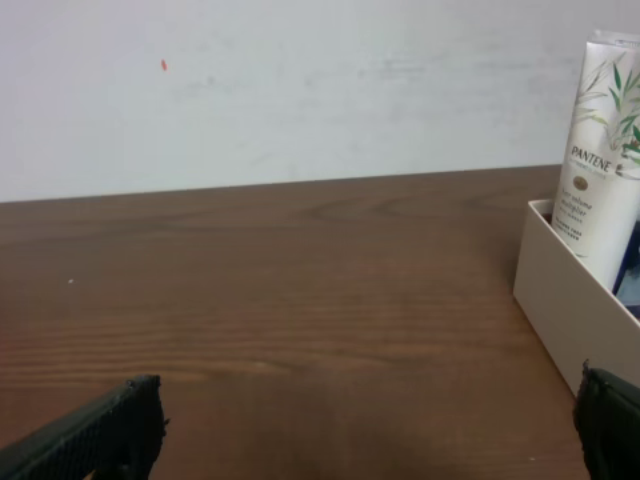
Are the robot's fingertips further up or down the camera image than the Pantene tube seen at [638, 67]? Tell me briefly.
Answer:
In the camera image, the robot's fingertips appear further down.
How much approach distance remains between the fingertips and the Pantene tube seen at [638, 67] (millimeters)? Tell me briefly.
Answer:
About 182 mm along the axis.
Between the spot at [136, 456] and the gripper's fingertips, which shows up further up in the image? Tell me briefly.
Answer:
The gripper's fingertips are further up in the image.
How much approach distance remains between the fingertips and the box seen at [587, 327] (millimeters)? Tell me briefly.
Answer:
About 142 mm along the axis.
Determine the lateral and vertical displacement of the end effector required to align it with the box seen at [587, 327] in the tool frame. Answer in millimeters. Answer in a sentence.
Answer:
The gripper should go 139 mm right and 90 mm down.
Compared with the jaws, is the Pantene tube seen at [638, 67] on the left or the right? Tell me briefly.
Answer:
Right, as far as I can tell.
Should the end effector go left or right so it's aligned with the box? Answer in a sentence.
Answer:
Pretty sure it's right.
